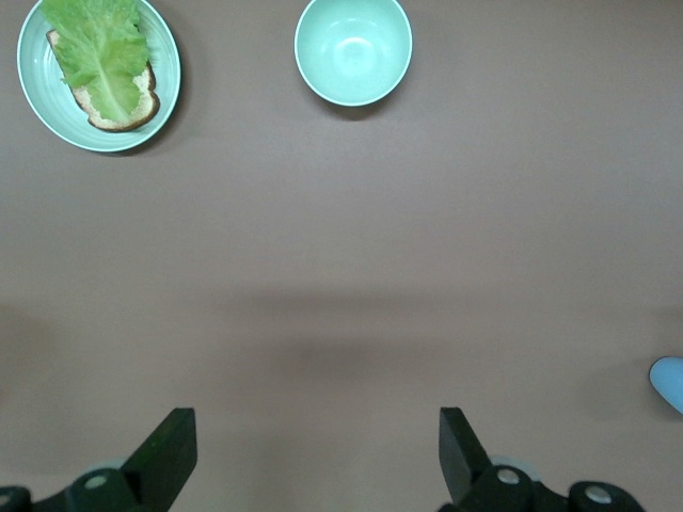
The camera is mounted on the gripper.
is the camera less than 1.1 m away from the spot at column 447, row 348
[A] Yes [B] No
[A]
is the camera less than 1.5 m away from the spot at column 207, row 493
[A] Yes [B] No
[A]
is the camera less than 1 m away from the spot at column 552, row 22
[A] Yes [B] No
[A]
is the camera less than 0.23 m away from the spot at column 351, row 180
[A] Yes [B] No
[B]
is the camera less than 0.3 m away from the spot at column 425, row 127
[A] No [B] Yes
[A]
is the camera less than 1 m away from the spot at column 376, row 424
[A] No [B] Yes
[B]
